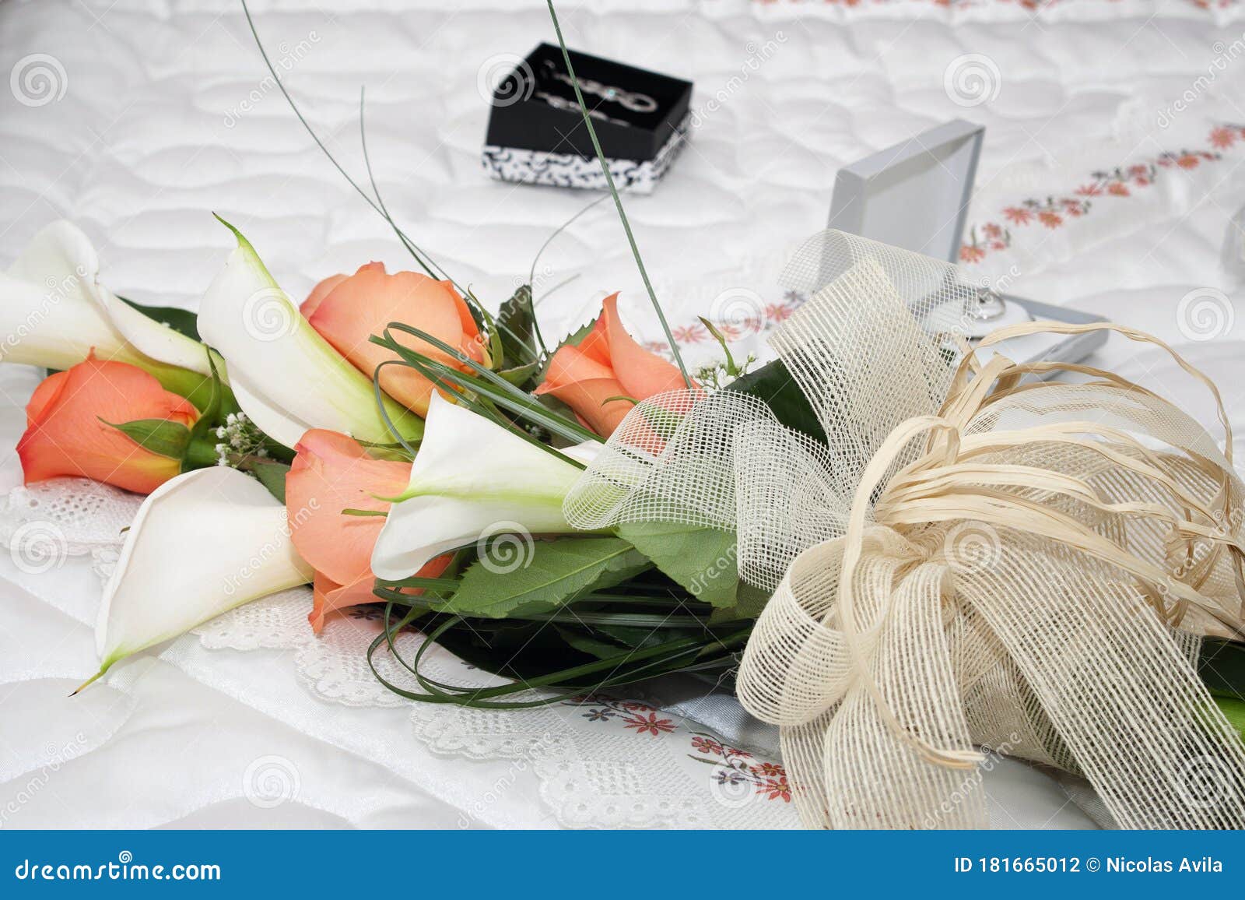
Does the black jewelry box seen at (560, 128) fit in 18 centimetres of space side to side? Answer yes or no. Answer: yes
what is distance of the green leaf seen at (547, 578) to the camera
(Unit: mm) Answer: It's 500 millimetres away.
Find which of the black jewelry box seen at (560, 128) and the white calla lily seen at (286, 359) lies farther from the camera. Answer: Probably the black jewelry box.
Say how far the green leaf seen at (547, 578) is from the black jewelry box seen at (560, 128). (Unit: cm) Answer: Around 44 centimetres.
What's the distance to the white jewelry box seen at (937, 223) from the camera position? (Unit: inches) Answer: Roughly 31 inches.
